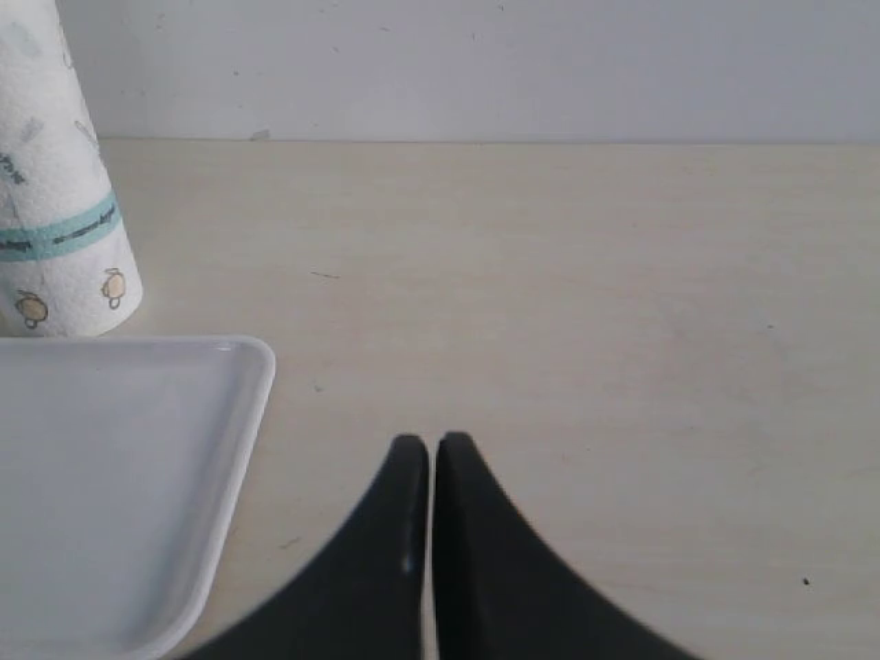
> how far left-right is the roll at [69, 271] relative to the hand
Report lengths in cm.
left: 21.0 cm
> I need to center on the tray at [129, 433]. Shift left or right?
left
> Along the gripper's forward direction, how far do the fingertips have left to the tray at [129, 433] in cm?
21.0 cm
